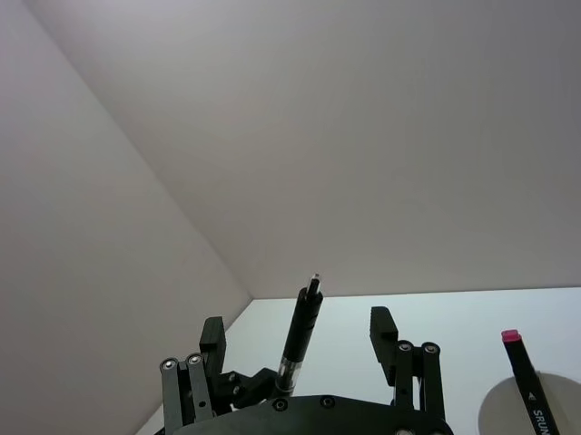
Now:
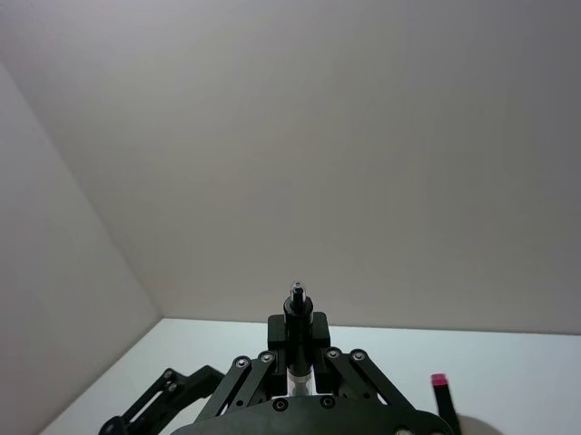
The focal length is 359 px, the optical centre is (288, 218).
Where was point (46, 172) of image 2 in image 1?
[137, 180]
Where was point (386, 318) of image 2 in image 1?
[467, 282]
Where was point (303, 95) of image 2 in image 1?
[345, 64]
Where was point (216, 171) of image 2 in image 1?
[276, 155]
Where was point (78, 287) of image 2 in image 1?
[176, 277]
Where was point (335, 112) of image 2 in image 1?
[379, 75]
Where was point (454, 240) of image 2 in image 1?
[532, 190]
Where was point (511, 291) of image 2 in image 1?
out of view
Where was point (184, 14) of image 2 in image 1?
[223, 12]
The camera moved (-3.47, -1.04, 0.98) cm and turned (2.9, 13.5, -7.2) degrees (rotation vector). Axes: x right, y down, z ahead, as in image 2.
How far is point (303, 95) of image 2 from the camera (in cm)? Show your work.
In image 1: (345, 64)
Lens distortion: small
Corrected for the turn = (345, 64) rotated by (-2.9, -13.5, 7.2) degrees = (277, 90)
Disparity in x = 277 - 303 = -26 px
Pixels from centre = 277 - 288 = -11 px
Depth = (focal length × move right - pixels from centre × move ahead) / disparity = (359 × (-3.47) - (-11) × 0.98) / (-26) = (-1245.73 - (-10.78)) / (-26) = -1234.95 / (-26) = 47.5 cm
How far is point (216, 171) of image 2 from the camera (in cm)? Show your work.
In image 1: (276, 155)
Lens distortion: small
Corrected for the turn = (276, 155) rotated by (-2.9, -13.5, 7.2) degrees = (197, 165)
Disparity in x = 197 - 216 = -19 px
Pixels from centre = 197 - 288 = -91 px
Depth = (focal length × move right - pixels from centre × move ahead) / disparity = (359 × (-3.47) - (-91) × 0.98) / (-19) = (-1245.73 - (-89.18)) / (-19) = -1156.55 / (-19) = 60.9 cm
